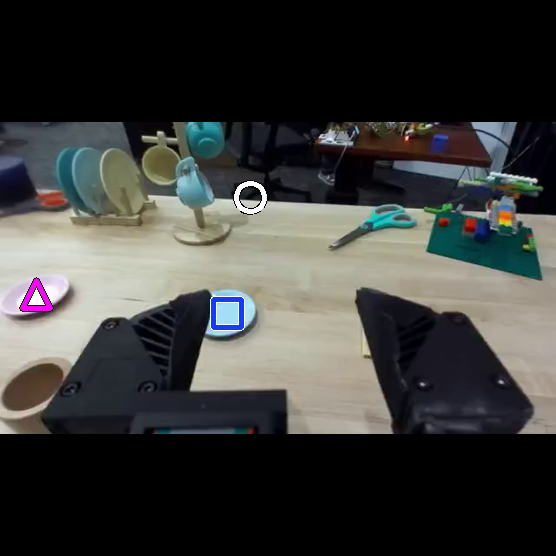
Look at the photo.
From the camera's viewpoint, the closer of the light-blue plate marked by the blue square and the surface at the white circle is the light-blue plate marked by the blue square.
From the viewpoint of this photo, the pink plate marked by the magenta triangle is 426 mm away.
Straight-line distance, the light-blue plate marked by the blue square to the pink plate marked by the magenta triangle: 263 mm.
